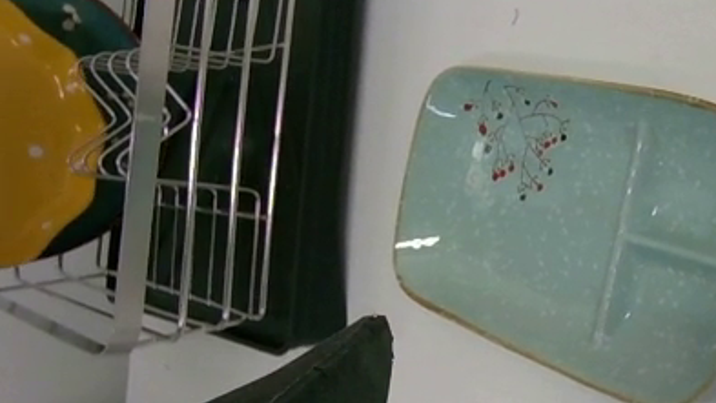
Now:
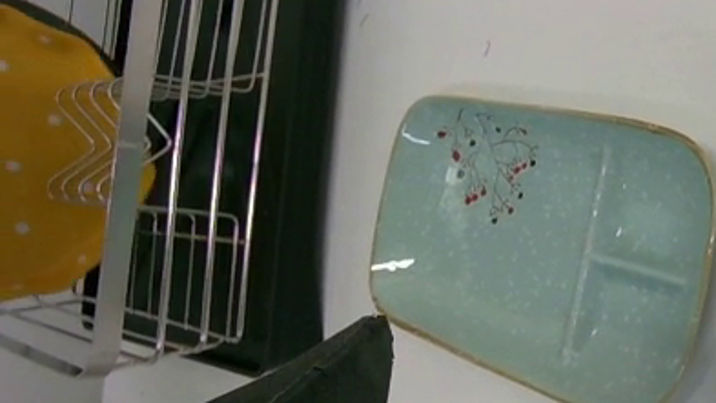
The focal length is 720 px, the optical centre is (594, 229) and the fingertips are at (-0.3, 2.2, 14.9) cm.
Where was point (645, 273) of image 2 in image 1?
[682, 255]
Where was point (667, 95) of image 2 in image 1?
[707, 66]
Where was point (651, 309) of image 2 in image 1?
[688, 292]
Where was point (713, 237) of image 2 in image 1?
out of view
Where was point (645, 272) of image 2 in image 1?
[683, 254]
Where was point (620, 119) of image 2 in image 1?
[657, 91]
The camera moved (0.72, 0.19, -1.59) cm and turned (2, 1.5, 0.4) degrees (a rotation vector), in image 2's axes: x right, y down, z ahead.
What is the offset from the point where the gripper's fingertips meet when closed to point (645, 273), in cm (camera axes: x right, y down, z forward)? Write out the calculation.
In image 1: (682, 255)
Lens distortion: small
Without the rotation = (682, 255) rotated by (-2, -1.5, -0.4) degrees = (663, 280)
Parallax in x = 663 − 645 = 18 px
Pixels from centre = 663 − 594 = 69 px
Depth = (focal length × move right − pixels from centre × move ahead) ÷ parallax = (720 × 0.72 − 69 × (-1.59)) ÷ 18 = (518.4 − (-109.71)) ÷ 18 = 628.11 ÷ 18 = 34.9 cm
Right of the camera = (x − centre x) × depth ÷ focal length = (645 − 594) × 34.9 ÷ 720 = 2.5 cm
Down from the camera = (y − centre y) × depth ÷ focal length = (273 − 229) × 34.9 ÷ 720 = 2.1 cm
Offset = (right, down, depth) − fingertips = (2.5, 2.1, 34.9) − (-0.3, 2.2, 14.9) = (2.8, -0.1, 20.0) cm
Between the fingers? no
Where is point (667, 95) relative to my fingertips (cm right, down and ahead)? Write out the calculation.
In image 1: (707, 66)
Lens distortion: small
Without the rotation = (707, 66) rotated by (-2, -1.5, -0.4) degrees = (686, 92)
Parallax in x = 686 − 667 = 19 px
Pixels from centre = 686 − 594 = 92 px
Depth = (focal length × move right − pixels from centre × move ahead) ÷ parallax = (720 × 0.72 − 92 × (-1.59)) ÷ 19 = (518.4 − (-146.28)) ÷ 19 = 664.68 ÷ 19 = 35.0 cm
Right of the camera = (x − centre x) × depth ÷ focal length = (667 − 594) × 35.0 ÷ 720 = 3.5 cm
Down from the camera = (y − centre y) × depth ÷ focal length = (95 − 229) × 35.0 ÷ 720 = -6.5 cm
Offset = (right, down, depth) − fingertips = (3.5, -6.5, 35.0) − (-0.3, 2.2, 14.9) = (3.8, -8.7, 20.1) cm
Between the fingers? no
